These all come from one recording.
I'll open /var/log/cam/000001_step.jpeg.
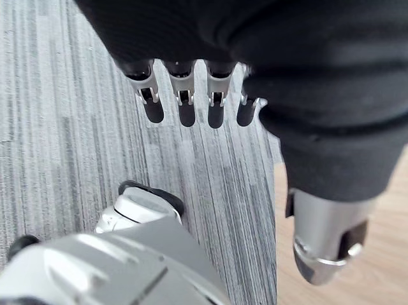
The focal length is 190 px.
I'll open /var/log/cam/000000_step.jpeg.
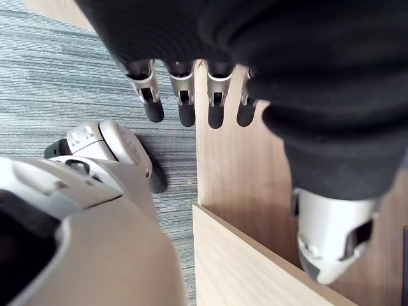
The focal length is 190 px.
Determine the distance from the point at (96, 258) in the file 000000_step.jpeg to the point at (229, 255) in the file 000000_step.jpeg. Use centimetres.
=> 32.1
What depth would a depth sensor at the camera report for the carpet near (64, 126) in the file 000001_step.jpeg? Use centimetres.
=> 51.6
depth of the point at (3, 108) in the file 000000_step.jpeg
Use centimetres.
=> 46.5
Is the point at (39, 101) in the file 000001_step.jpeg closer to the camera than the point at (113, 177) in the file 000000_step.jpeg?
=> no
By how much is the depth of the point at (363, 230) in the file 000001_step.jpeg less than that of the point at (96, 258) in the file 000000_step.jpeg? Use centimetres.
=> 2.1
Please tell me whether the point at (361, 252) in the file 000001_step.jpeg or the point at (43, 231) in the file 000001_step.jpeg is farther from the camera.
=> point at (43, 231) in the file 000001_step.jpeg
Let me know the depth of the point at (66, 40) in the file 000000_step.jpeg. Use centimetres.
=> 51.2
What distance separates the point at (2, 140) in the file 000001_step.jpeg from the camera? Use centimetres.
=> 47.7
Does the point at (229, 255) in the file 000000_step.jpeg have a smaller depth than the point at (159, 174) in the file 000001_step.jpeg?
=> yes
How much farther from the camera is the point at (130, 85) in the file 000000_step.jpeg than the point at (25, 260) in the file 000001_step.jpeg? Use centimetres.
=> 42.8
